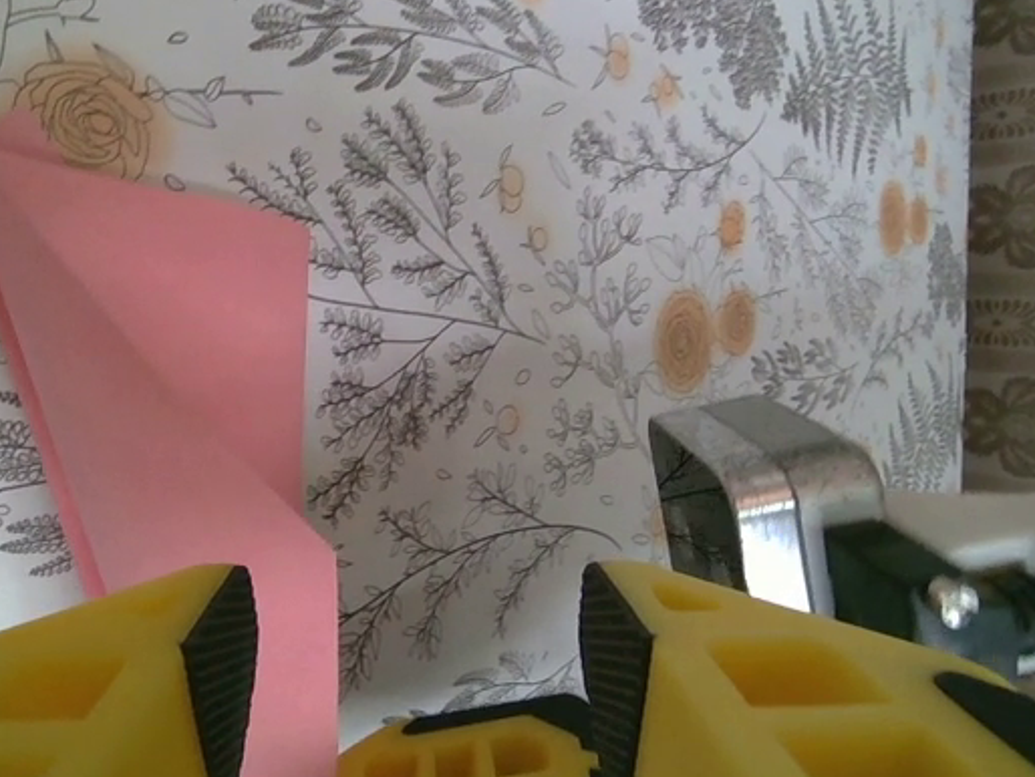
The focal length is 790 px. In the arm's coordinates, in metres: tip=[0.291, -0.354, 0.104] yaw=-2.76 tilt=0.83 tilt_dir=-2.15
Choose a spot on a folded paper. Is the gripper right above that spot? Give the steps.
Folded paper: pixel (137, 349)
Going straight down, the gripper lands at: (139, 481)
Offset right in the picture ≈ 0.002 m
Offset up in the picture ≈ 0.026 m
Picture right, in the arm's axes = (cos(yaw), sin(yaw)) = (cos(-2.76), sin(-2.76)) = (-0.928, -0.372)
Picture up, in the arm's axes = (-sin(yaw), cos(yaw)) = (0.372, -0.928)
Move = offset right * picture right + offset up * picture up = 0.002 * (-0.928, -0.372) + 0.026 * (0.372, -0.928) = (0.008, -0.025) m
Goal = tip + move = (0.291, -0.354) + (0.008, -0.025) = (0.299, -0.379) m
Length of the move = sqrt(0.008^2 + (-0.025)^2) = 0.026 m
Lined up (within 0.02 m)? 0.026 >= 0.02, so no
